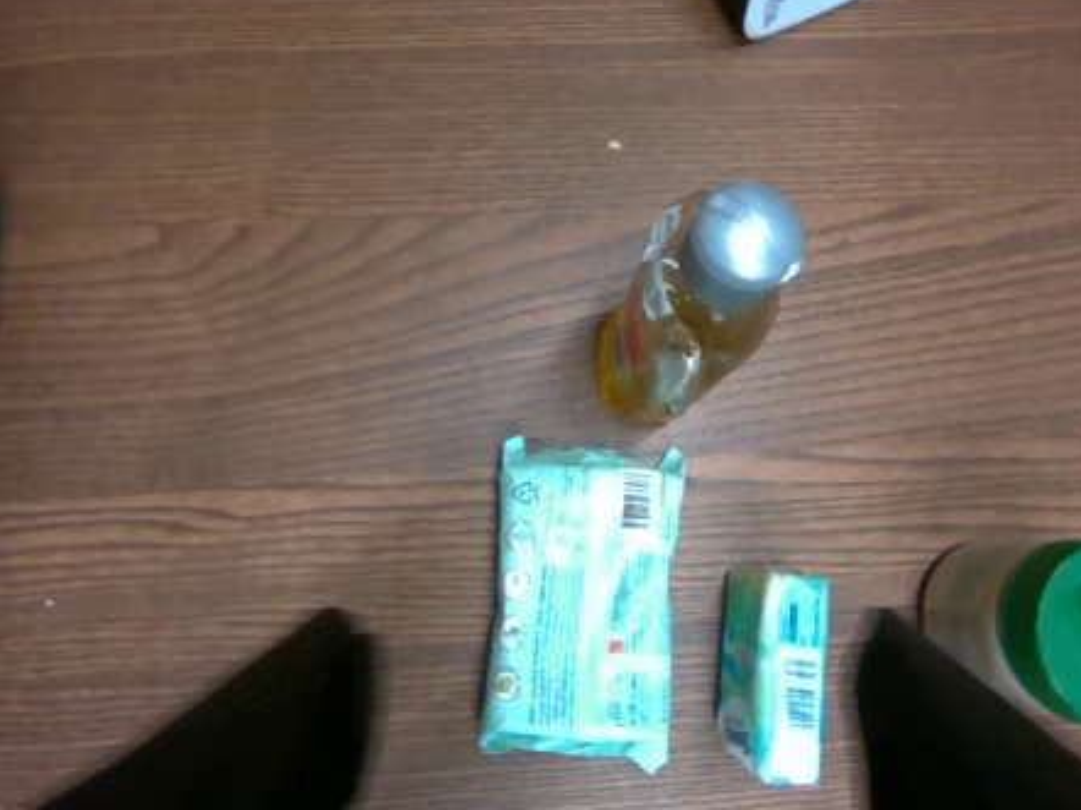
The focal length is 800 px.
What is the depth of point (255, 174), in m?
0.37
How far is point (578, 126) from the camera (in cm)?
39.1
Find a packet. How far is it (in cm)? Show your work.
Pixel: (593, 505)
Opposite edges: (574, 754), (596, 451)
Apparent size = sqrt((596 - 574)^2 + (754 - 451)^2) = 304 px
Real size ≈ 11.9 cm
Distance = focal length * real size / apparent size = 800 * 11.9 / 304 = 31.3 cm
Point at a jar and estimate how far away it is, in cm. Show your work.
Pixel: (1069, 617)
Opposite edges: (1066, 542), (1066, 718)
Apparent size = 718 - 542 = 176 px
Real size ≈ 6.1 cm
Distance = focal length * real size / apparent size = 800 * 6.1 / 176 = 27.7 cm
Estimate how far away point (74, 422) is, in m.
0.34
